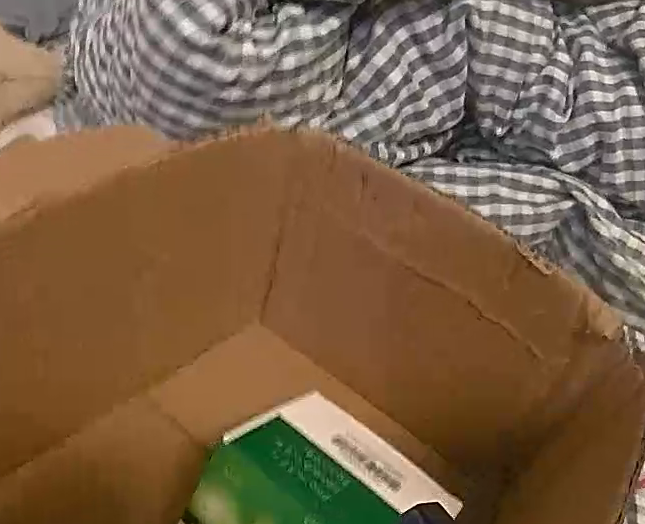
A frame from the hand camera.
Locate the rumpled checked duvet with one point.

x=512, y=6

the depth at point x=294, y=203 in cm? No need to be exact. Answer in a sentence.

Point x=294, y=203 is at a depth of 37 centimeters.

So is point x=74, y=374 further from the camera than 10 centimeters, would you say? (yes/no)

Yes.

At which pixel can you see an open cardboard box, and how far away, in cm?

x=442, y=246, 32 centimeters

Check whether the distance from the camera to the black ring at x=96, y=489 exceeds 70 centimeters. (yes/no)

I can't find the black ring in this picture.

